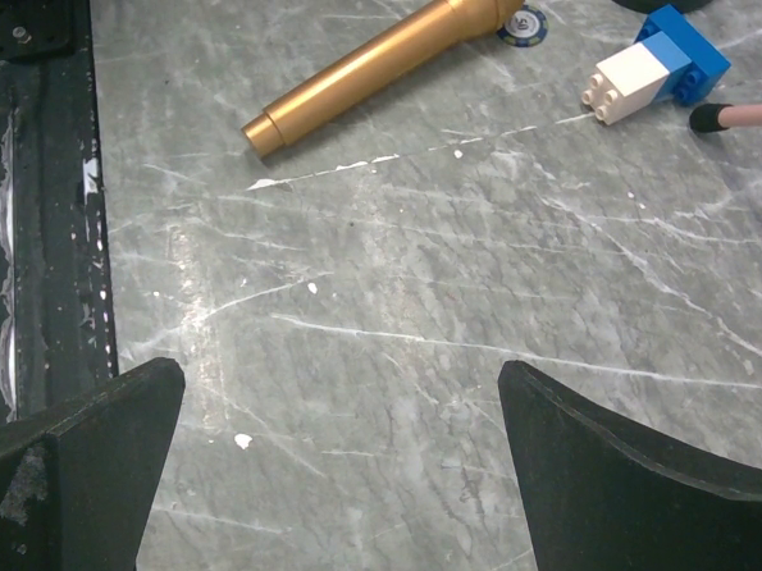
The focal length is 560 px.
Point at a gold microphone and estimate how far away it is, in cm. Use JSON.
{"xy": [375, 69], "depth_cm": 39.0}
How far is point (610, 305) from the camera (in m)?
0.357
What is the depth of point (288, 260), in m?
0.377
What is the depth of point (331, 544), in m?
0.319
